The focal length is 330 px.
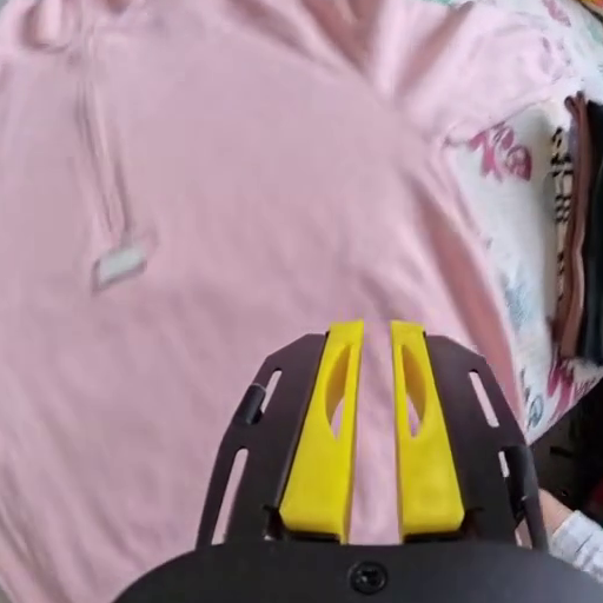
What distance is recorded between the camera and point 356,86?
0.309 meters

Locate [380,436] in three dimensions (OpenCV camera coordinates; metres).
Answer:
(0.072, 0.129, 0.293)

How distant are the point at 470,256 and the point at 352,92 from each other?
0.218 metres

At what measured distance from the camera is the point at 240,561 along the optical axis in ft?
0.162

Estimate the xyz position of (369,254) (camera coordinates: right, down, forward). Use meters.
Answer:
(0.062, -0.044, 0.304)

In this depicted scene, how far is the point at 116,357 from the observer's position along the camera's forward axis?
252 millimetres

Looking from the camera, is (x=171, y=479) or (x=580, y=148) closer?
(x=171, y=479)

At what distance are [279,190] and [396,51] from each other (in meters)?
0.262

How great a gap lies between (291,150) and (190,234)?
0.118 meters

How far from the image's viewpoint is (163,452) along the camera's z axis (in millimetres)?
253

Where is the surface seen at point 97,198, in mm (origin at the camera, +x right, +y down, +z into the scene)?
(-181, -88, 258)

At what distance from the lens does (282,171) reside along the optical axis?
0.291m

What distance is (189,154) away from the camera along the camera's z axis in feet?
0.897

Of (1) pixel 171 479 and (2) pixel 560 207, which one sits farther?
(2) pixel 560 207

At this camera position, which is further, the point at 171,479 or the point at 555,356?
the point at 555,356

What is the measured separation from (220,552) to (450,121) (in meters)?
0.452

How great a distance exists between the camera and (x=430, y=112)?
0.347 m

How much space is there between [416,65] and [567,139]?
26.2cm

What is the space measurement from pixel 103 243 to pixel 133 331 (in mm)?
78

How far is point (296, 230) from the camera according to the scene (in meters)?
0.291

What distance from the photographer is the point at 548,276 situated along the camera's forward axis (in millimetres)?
381
